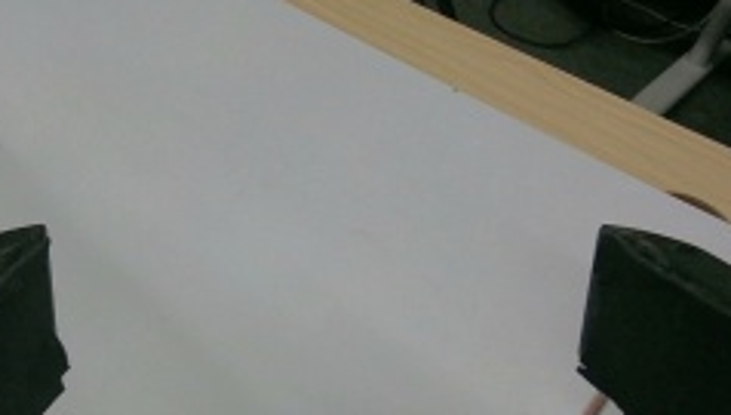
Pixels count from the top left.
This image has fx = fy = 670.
Next, the distance between point x=397, y=152 and point x=382, y=204. I need it in inches. Reply in plain English.
The 3D distance between point x=397, y=152 and point x=382, y=204 comes to 1.7 in.
Next, the distance between point x=204, y=247 and point x=683, y=142. I need it in inches. Reply in plain English.
The 3D distance between point x=204, y=247 and point x=683, y=142 comes to 12.2 in.
Next, the distance between point x=363, y=222 and point x=367, y=333. I need it in inches. Reply in plain English.
The 3D distance between point x=363, y=222 and point x=367, y=333 comes to 2.6 in.
If I'm looking through this camera, how far away is point x=683, y=142 in inches? Reply in plain English.
Looking through the camera, point x=683, y=142 is about 17.8 in away.
Find the depth of point x=363, y=222. I need it in inches. Reply in plain English.
The depth at point x=363, y=222 is 13.5 in.
